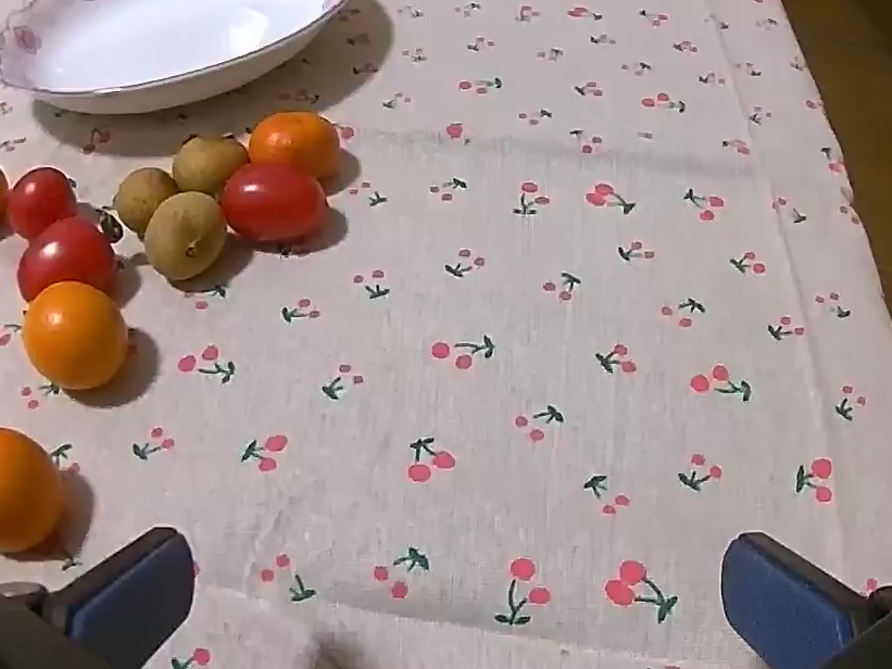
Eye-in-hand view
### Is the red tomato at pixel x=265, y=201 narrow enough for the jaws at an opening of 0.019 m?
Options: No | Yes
No

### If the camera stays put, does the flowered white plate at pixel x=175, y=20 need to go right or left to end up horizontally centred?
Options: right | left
right

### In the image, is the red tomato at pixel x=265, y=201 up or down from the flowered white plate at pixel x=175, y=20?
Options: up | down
down

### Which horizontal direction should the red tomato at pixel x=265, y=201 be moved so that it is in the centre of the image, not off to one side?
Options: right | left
right

